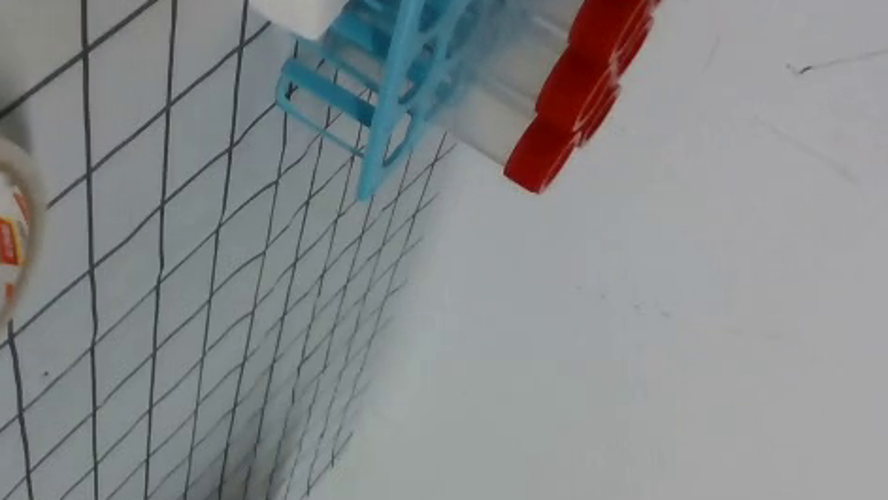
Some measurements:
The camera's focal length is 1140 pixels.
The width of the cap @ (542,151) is 1.9 cm.
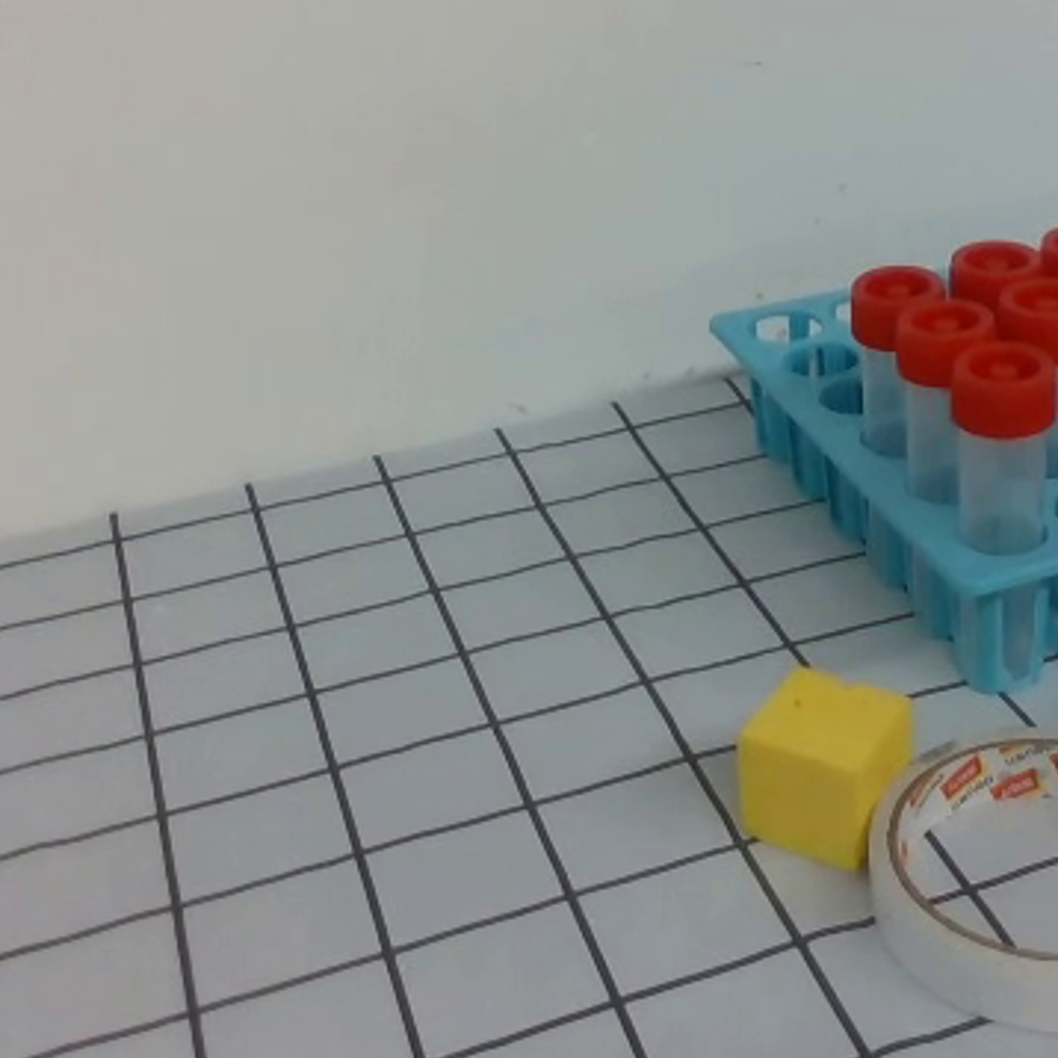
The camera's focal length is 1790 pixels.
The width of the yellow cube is 4.0 cm.
